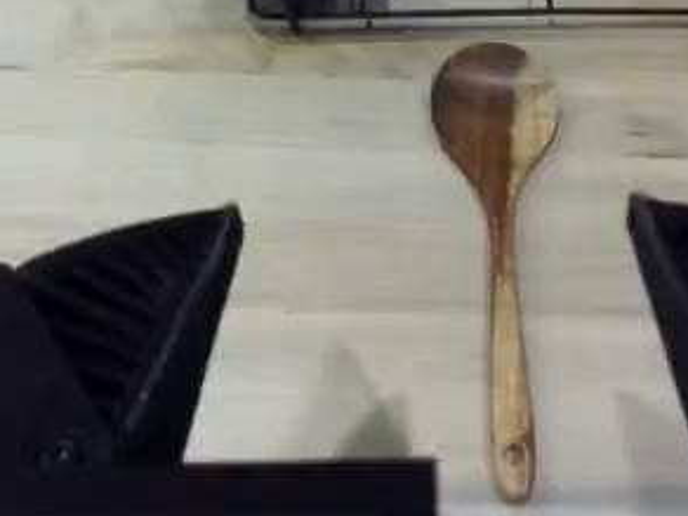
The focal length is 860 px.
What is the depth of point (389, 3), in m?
0.522
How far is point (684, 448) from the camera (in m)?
0.406
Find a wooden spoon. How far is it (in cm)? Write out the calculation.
Pixel: (493, 90)
Endpoints: (494, 45), (494, 474)
Span in pixels = 474 − 45 = 429 px
True span ≈ 22.6 cm
Distance from the camera = focal length × true span ÷ span in pixels = 860 × 22.6 ÷ 429 = 45.3 cm
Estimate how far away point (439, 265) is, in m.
0.443
